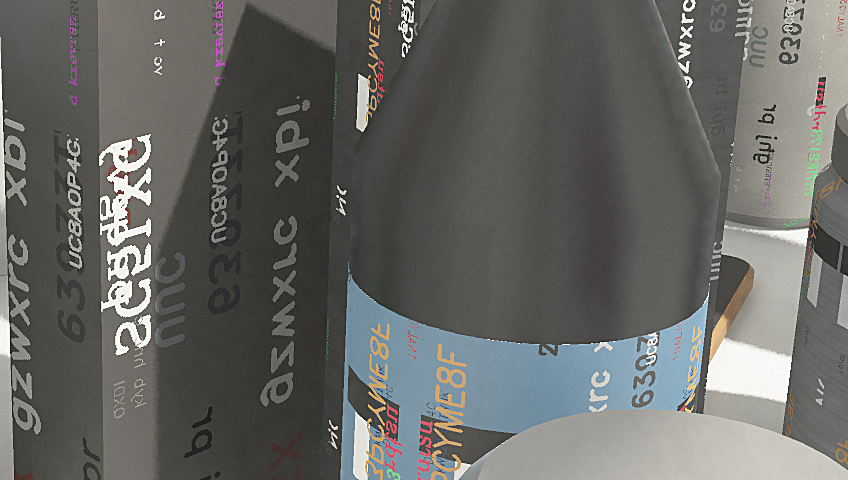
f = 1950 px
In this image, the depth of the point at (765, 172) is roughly 72.1 centimeters.
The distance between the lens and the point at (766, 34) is 70.4 centimeters.
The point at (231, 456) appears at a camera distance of 49.9 centimeters.
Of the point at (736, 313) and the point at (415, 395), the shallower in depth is the point at (415, 395).
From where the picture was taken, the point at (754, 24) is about 70.5 centimeters away.
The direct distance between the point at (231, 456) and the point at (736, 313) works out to 21.7 centimeters.
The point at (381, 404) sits 34.1 centimeters from the camera.
